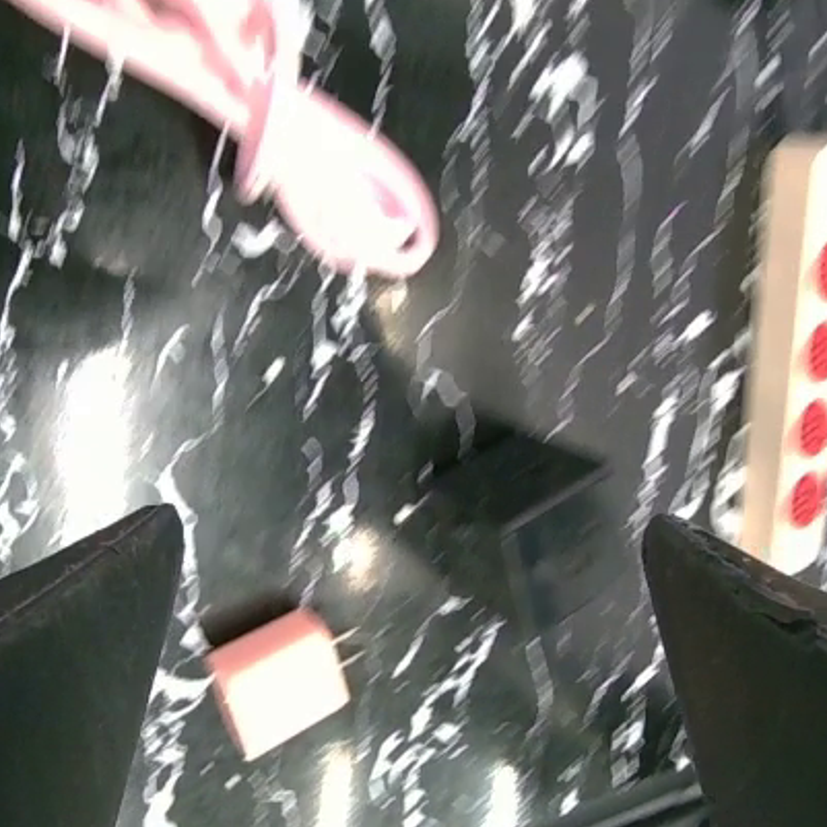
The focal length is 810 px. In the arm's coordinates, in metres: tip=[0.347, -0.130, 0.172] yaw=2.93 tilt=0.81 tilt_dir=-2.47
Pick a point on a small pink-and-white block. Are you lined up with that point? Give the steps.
Small pink-and-white block: at (281, 681)
Going straight down, the gripper lands at: (162, 374)
Offset right in the picture ≈ 0.029 m
Offset up in the picture ≈ -0.117 m
Picture right, in the arm's axes = (cos(yaw), sin(yaw)) = (cos(2.93), sin(2.93)) = (-0.978, 0.210)
Picture up, in the arm's axes = (-sin(yaw), cos(yaw)) = (-0.210, -0.978)
Move = offset right × picture right + offset up × picture up = 0.029 × (-0.978, 0.210) + (-0.117) × (-0.210, -0.978) = (-0.004, 0.121) m
New position = tip + move = (0.347, -0.130) + (-0.004, 0.121) = (0.343, -0.009) m
Distance to move = √((-0.004)² + 0.121²) = 0.121 m
Lined up (within 0.02 m)? 0.121 ≥ 0.02, so no
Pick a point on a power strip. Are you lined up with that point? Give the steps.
Power strip: at (817, 176)
Going straight down, the gripper lands at: (162, 374)
Offset right in the picture ≈ 0.321 m
Offset up in the picture ≈ 0.074 m
Picture right, in the arm's axes = (cos(yaw), sin(yaw)) = (cos(2.93), sin(2.93)) = (-0.978, 0.210)
Picture up, in the arm's axes = (-sin(yaw), cos(yaw)) = (-0.210, -0.978)
Move = offset right × picture right + offset up × picture up = 0.321 × (-0.978, 0.210) + 0.074 × (-0.210, -0.978) = (-0.329, -0.005) m
New position = tip + move = (0.347, -0.130) + (-0.329, -0.005) = (0.018, -0.135) m
Distance to move = √((-0.329)² + (-0.005)²) = 0.329 m
Lined up (within 0.02 m)? 0.329 ≥ 0.02, so no
